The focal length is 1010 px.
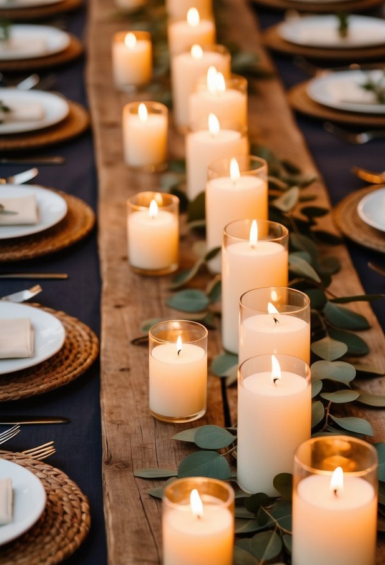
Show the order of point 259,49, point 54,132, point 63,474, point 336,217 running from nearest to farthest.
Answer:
point 63,474
point 336,217
point 54,132
point 259,49

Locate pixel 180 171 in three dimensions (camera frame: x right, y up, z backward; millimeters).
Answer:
(-23, 207, -1893)

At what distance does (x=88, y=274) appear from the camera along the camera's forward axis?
1.61 metres

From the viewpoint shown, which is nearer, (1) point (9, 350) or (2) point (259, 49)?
(1) point (9, 350)

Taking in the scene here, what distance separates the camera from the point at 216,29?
2.57 m

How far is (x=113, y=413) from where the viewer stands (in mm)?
1217

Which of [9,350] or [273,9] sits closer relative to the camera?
[9,350]

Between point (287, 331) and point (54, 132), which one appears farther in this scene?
point (54, 132)

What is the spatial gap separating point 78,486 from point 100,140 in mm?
1078

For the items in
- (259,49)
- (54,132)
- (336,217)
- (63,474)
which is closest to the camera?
(63,474)

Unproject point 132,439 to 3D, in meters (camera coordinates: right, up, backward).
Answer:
(-0.07, -0.18, -1.17)

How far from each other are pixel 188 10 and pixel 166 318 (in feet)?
4.31

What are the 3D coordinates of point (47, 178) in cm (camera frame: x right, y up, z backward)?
(-28, 20, -193)

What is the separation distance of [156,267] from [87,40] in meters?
1.28

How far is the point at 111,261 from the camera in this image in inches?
63.1

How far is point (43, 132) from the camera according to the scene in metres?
2.08

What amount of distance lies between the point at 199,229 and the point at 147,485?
27.2 inches

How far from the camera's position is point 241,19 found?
2.77 meters

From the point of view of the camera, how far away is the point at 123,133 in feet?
6.69

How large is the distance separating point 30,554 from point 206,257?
24.3 inches

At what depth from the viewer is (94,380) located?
1330 mm

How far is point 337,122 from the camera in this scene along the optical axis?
7.14 feet

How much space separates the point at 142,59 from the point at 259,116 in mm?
322
